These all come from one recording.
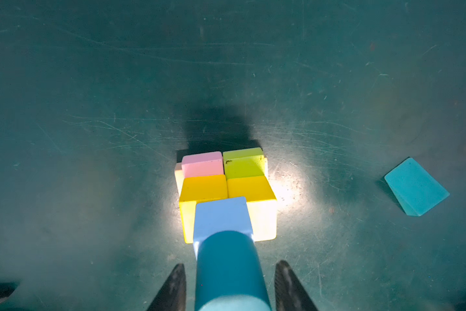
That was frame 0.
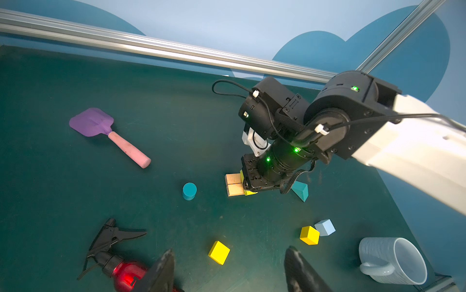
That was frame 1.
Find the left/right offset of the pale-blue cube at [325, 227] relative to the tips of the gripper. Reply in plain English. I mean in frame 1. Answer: Looks like 0.248 m to the right.
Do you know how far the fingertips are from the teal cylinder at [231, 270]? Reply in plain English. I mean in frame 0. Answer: Around 0.008 m to the teal cylinder at [231, 270].
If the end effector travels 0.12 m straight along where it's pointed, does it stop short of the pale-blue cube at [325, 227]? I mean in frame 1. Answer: yes
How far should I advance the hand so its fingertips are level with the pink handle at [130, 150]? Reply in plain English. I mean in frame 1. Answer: 0.274 m from the fingertips.
